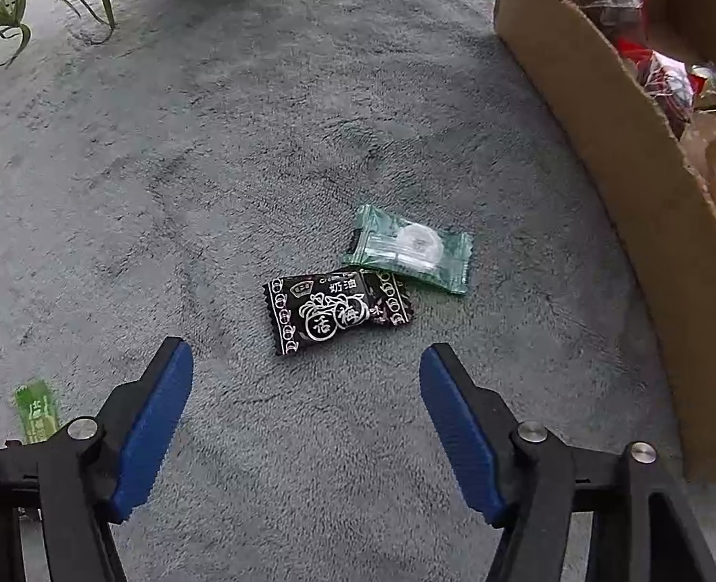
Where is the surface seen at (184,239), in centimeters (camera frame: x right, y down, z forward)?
(-7.3, -2.1, 16.5)

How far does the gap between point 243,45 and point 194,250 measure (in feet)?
0.434

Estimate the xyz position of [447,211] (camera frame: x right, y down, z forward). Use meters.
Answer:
(0.036, -0.031, 0.160)

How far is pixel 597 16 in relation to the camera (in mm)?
156

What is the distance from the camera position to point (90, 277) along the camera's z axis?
0.164m

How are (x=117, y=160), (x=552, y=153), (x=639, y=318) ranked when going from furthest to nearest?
(x=117, y=160), (x=552, y=153), (x=639, y=318)

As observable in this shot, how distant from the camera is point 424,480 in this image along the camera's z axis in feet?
0.426

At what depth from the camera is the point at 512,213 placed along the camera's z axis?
0.158 m

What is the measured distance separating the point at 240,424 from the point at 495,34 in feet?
0.755

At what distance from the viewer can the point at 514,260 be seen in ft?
0.498

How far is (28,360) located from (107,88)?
175 millimetres

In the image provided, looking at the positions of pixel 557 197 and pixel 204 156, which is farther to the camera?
pixel 204 156

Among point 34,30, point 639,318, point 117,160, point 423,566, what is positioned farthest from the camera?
point 34,30

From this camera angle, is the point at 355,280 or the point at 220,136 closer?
the point at 355,280

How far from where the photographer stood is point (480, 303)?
0.148 metres

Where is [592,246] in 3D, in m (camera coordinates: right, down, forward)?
(0.096, -0.015, 0.150)

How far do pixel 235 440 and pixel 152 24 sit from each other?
278 millimetres

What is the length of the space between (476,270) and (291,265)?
70 mm

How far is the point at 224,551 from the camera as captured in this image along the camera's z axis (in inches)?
4.90

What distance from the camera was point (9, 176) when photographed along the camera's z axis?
0.192 m

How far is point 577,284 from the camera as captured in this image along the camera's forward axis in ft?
0.480

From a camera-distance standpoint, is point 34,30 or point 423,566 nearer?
point 423,566

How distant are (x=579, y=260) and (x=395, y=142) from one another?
0.091 meters
